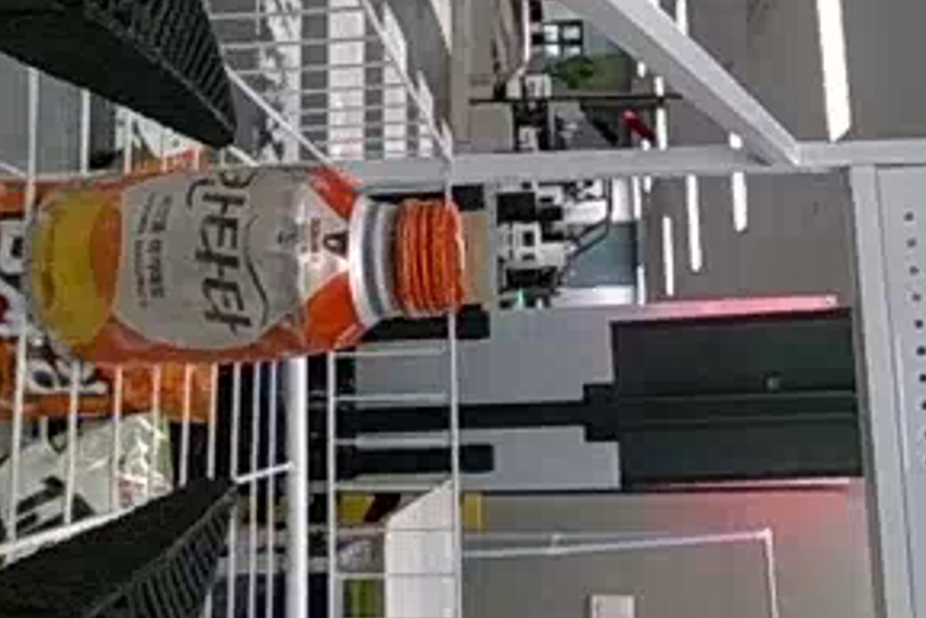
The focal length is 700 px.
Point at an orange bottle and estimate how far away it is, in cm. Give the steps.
Location: (229, 264)
Edges: (29, 269), (462, 259)
Size in pixels = sqrt((462 - 29)^2 + (269 - 259)^2) = 433 px
Actual size: about 12.7 cm
Distance from the camera = focal length * actual size / size in pixels = 700 * 12.7 / 433 = 20.5 cm
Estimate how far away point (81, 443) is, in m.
0.400
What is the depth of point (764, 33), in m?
5.150
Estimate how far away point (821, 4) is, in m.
3.890
